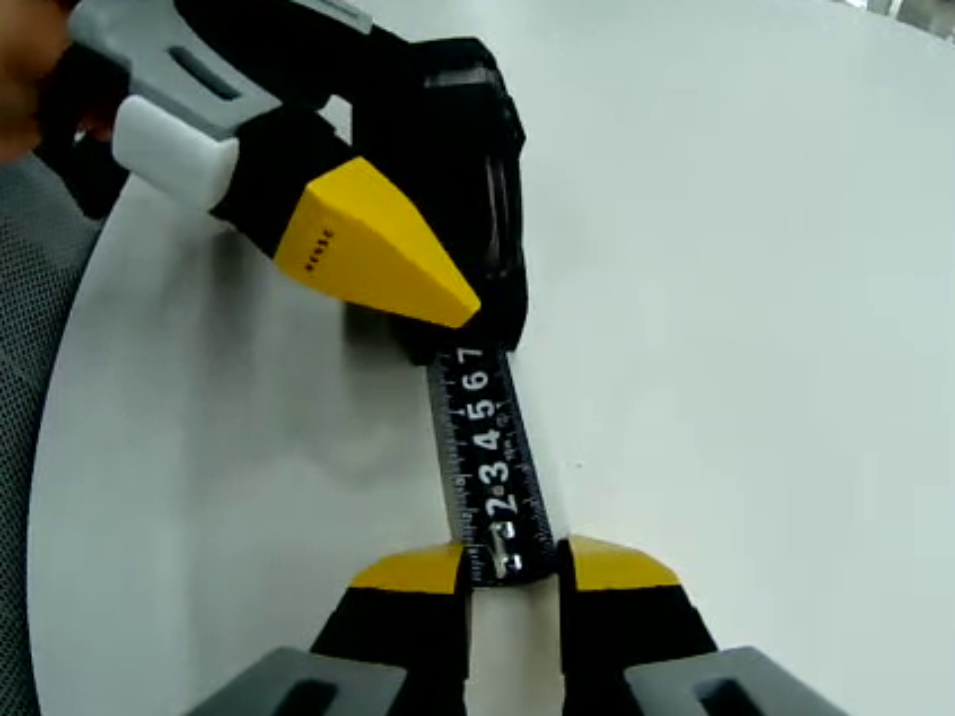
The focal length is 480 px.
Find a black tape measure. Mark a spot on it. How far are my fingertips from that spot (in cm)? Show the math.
Where the fingertips would meet: pixel (511, 536), depth ~ 12.5 cm
Black tape measure: pixel (488, 468), depth ~ 12.2 cm
Ahead = object depth - fingertip depth = 12.2 - 12.5 = -0.3 cm
Right of the fingertips ~ -0.6 cm
Down from the fingertips ~ -2.2 cm
Straight-line distance = sqrt(ahead**2 + right**2 + down**2) = sqrt((-0.3)**2 + (-0.6)**2 + (-2.2)**2) = 2.3 cm
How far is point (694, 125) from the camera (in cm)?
23.8
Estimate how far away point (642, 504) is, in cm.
13.2
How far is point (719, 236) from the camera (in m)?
0.190
